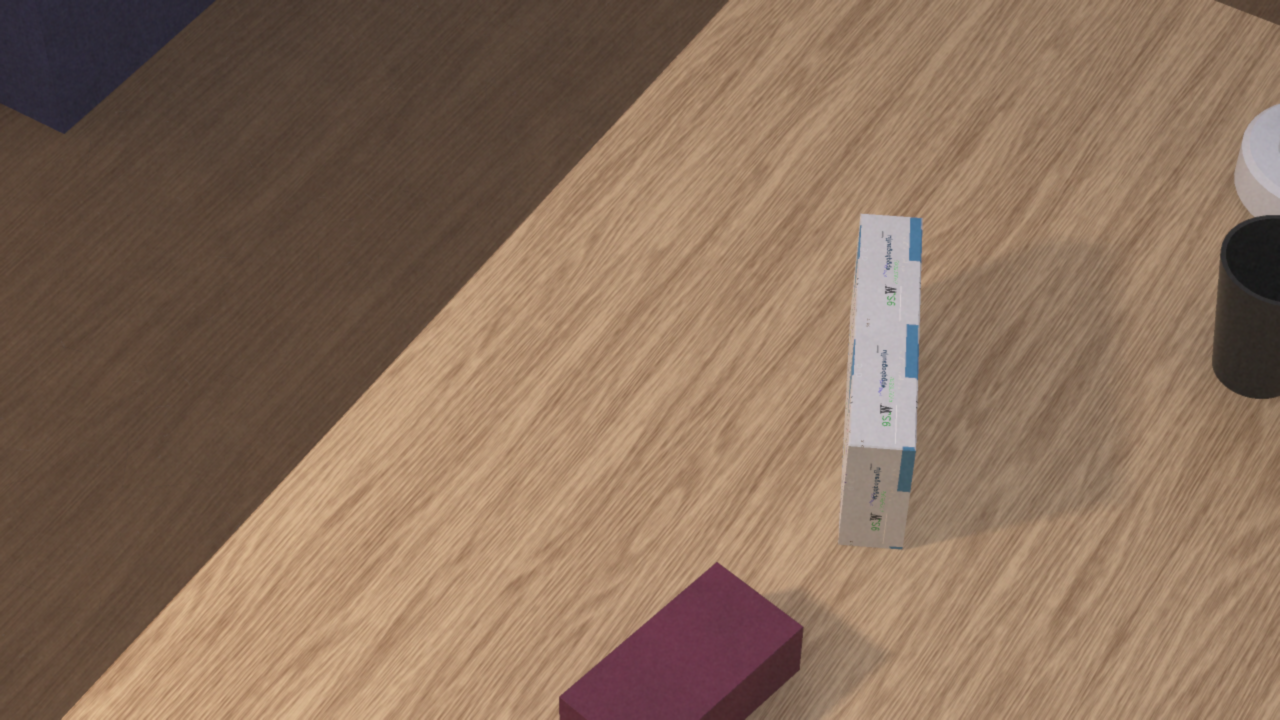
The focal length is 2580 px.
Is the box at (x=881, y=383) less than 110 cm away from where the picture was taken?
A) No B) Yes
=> A)
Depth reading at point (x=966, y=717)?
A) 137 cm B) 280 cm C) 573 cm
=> A)
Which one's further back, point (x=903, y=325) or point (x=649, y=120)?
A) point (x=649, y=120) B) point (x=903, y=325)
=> A)
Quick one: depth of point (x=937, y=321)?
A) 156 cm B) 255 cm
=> A)
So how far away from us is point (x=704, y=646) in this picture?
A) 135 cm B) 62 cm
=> A)
